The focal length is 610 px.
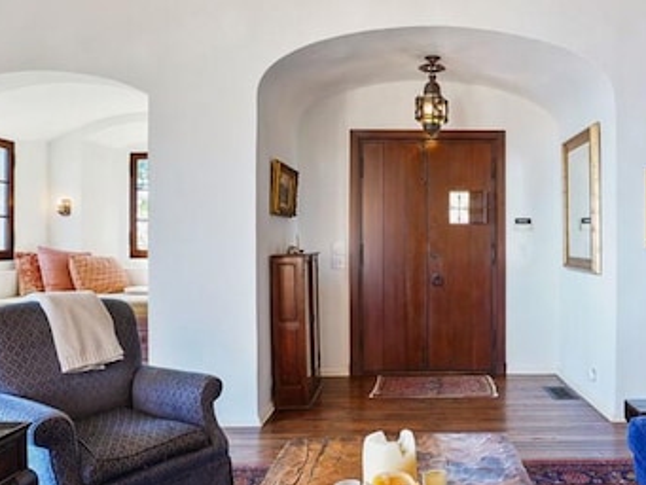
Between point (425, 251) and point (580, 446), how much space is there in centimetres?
248

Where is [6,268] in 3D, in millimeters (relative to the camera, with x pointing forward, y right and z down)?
(6885, -3142, 275)

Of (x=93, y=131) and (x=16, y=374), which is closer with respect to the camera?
(x=16, y=374)

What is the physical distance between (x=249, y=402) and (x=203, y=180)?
1487mm

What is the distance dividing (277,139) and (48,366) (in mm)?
2507

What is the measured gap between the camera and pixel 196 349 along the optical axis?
4.21 m

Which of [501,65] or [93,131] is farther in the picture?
[93,131]

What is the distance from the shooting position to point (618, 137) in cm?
383

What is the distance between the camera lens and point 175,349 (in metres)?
4.23

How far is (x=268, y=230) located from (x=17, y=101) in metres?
3.12

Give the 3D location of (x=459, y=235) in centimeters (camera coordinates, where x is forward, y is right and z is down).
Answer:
(545, 126, -6)

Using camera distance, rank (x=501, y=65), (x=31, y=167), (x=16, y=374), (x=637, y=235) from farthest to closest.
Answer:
1. (x=31, y=167)
2. (x=501, y=65)
3. (x=637, y=235)
4. (x=16, y=374)

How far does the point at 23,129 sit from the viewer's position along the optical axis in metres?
7.11

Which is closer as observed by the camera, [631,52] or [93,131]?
[631,52]

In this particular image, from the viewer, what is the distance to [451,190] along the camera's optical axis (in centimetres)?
547

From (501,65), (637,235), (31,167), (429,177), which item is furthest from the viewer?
(31,167)

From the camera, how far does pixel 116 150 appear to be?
782 cm

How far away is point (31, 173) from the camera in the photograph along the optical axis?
24.3 feet

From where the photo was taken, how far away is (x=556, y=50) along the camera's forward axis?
3.99 m

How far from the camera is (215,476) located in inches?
111

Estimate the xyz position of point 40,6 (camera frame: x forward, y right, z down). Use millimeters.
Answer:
(4438, -1792, -1534)

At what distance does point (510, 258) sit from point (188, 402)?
11.4ft

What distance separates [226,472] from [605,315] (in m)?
2.72
